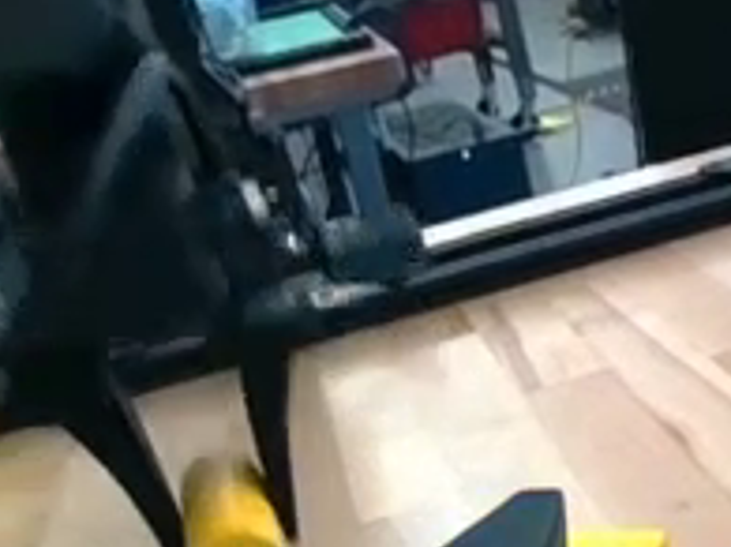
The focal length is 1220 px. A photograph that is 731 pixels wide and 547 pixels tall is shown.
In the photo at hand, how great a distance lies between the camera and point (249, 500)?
16.51 inches

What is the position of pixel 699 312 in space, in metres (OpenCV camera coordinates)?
(0.186, 0.021, 0.664)

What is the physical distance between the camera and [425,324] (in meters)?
0.770

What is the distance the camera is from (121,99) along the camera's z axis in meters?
0.384

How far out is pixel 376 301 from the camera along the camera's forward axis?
0.785 meters

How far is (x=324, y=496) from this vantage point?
1.876 ft

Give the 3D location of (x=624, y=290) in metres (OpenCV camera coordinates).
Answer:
(0.157, 0.010, 0.730)

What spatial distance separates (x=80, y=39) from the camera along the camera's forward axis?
13.56 inches

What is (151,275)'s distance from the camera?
366 millimetres

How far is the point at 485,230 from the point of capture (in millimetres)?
861

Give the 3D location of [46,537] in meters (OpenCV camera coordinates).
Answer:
(-0.144, 0.125, 0.610)

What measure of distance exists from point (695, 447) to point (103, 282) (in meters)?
0.270

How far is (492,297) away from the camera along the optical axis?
785 mm
